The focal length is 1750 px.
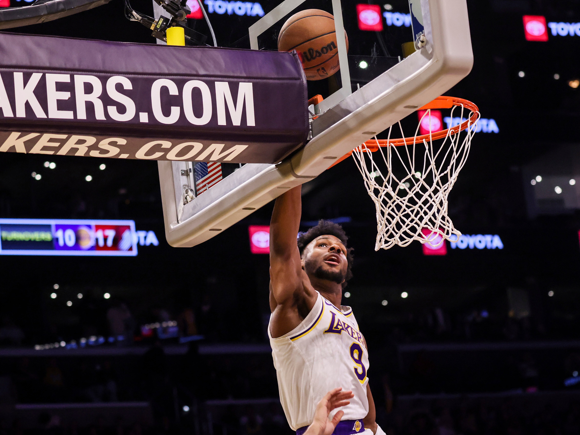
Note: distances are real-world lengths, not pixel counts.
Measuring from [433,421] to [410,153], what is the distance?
1102 centimetres

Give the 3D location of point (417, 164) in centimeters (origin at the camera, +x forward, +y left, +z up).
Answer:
(1428, -104, 44)

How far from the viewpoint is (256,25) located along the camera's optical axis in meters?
6.67

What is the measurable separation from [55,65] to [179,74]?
434mm

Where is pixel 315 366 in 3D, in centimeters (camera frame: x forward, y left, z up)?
(779, -11, -66)

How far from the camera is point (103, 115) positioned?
5.26 metres

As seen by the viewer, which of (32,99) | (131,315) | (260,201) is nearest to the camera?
(32,99)

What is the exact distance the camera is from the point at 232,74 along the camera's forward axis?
556 centimetres

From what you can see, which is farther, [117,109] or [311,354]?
[311,354]

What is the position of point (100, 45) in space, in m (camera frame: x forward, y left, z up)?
(5.39, 0.58, 0.53)

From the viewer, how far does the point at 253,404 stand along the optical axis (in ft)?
93.3

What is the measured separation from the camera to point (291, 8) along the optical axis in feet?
20.7

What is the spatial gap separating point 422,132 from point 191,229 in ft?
40.2

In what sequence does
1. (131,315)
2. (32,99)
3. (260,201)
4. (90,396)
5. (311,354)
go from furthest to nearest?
(131,315) > (90,396) > (311,354) > (260,201) > (32,99)

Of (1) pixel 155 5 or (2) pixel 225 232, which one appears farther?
(2) pixel 225 232

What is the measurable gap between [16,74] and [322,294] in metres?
3.62

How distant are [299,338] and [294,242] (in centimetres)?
62

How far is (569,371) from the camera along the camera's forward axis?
3507 cm

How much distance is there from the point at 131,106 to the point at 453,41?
1.04 metres

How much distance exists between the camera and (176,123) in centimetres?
539

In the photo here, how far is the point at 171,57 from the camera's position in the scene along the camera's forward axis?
217 inches

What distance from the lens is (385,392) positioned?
28618 millimetres

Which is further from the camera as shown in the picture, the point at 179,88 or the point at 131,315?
the point at 131,315
